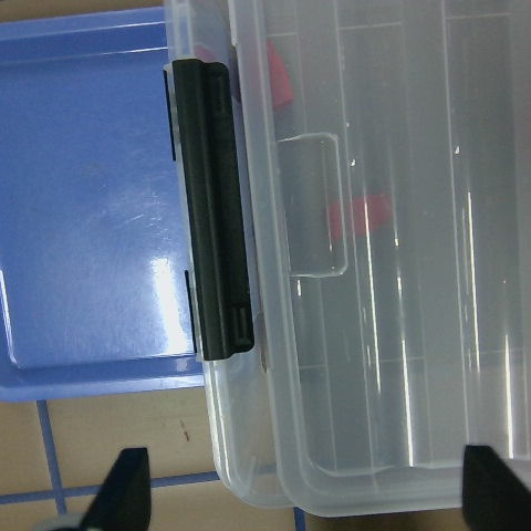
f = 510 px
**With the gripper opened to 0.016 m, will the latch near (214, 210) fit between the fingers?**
no

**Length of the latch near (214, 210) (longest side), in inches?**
approx. 7.0 in

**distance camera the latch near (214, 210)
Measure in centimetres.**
approx. 30.6 cm

